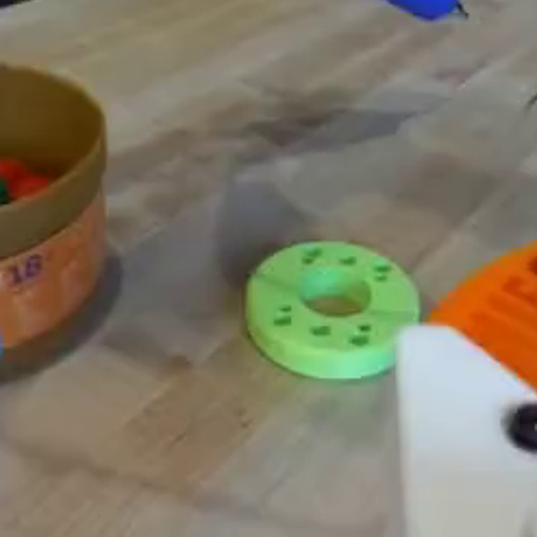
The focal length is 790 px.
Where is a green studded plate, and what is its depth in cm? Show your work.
Position in the image: (329, 292)
Opposite edges: (246, 310), (418, 310)
Size in the image = 418 − 246 = 172 px
True size ≈ 8.6 cm
Depth = focal length × true size ÷ size in the image = 790 × 8.6 ÷ 172 = 39.5 cm
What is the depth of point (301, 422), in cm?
35.9
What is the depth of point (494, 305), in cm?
14.8
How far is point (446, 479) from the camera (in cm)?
10.3
